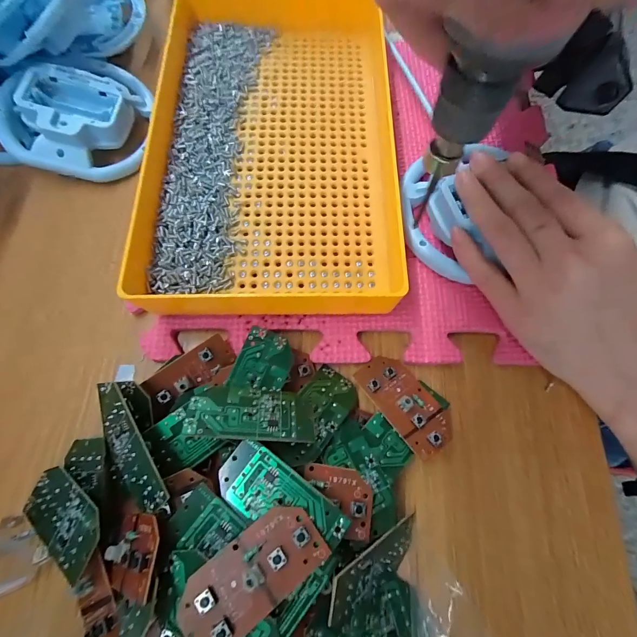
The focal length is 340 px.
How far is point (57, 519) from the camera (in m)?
0.161
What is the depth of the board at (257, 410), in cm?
16.7
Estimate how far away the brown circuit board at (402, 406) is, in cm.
19.0
